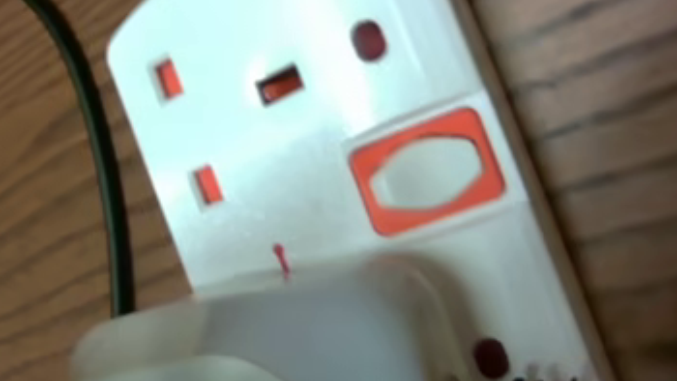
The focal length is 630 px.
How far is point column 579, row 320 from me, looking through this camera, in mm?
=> 109 mm
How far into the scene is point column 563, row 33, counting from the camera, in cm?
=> 11.7 cm
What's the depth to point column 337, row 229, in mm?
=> 109 mm
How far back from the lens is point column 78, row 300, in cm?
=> 17.2 cm
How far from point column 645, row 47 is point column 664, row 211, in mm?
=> 28 mm
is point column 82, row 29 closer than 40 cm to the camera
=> Yes
